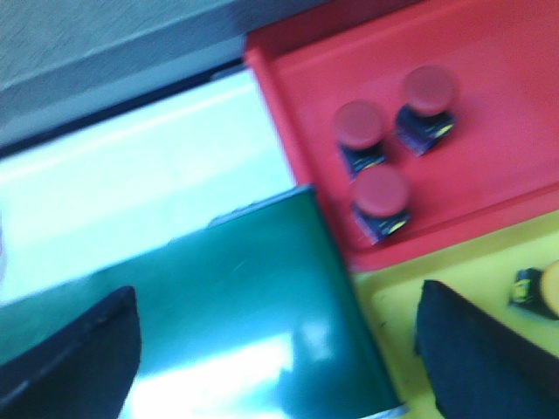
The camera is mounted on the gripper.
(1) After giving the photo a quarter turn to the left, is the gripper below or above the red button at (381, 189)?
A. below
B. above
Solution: A
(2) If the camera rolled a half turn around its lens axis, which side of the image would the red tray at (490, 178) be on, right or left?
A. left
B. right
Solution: A
